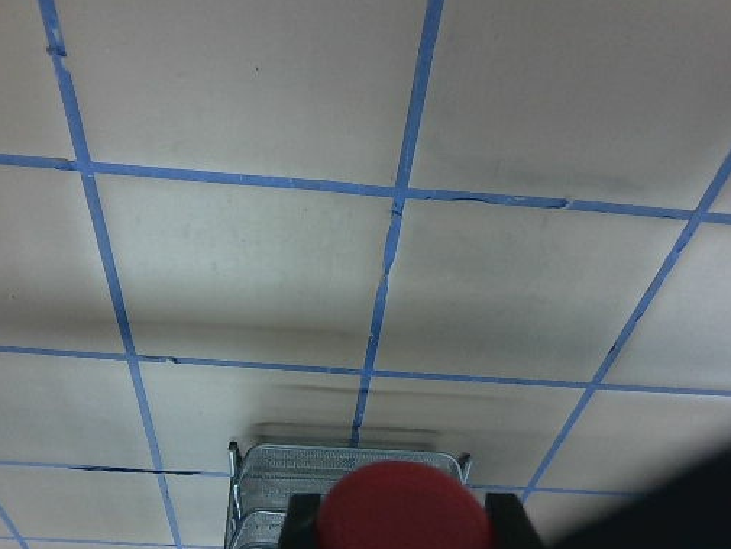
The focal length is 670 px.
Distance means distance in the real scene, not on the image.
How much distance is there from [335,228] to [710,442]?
54.2 centimetres

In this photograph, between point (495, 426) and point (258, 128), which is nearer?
point (258, 128)

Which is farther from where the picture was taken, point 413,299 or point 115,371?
point 115,371

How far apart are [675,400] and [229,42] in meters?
0.584

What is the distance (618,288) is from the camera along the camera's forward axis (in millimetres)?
597

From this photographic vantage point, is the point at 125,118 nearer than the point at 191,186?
Yes

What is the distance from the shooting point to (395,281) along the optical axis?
0.589 metres

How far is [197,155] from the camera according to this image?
1.614 feet

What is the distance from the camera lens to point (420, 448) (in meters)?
0.794

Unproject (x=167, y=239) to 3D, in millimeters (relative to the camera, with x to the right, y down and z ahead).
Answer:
(-164, -29, 552)

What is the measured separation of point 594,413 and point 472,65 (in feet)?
1.491

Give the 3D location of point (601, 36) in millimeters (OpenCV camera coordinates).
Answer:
(149, -150, 429)

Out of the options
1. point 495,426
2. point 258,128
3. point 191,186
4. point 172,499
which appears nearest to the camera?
point 258,128

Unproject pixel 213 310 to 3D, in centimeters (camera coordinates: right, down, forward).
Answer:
(-14.1, 3.4, 61.7)

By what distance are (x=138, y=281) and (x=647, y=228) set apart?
1.418 feet

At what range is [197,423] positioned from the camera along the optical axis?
757 mm

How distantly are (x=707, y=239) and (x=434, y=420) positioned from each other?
1.121 feet

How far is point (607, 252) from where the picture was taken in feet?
1.853

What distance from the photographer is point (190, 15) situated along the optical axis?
0.417 meters

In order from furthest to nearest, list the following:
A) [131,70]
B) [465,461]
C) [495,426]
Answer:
1. [465,461]
2. [495,426]
3. [131,70]

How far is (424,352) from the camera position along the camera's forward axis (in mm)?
664

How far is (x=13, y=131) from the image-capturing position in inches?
18.74

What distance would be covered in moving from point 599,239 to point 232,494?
0.521m
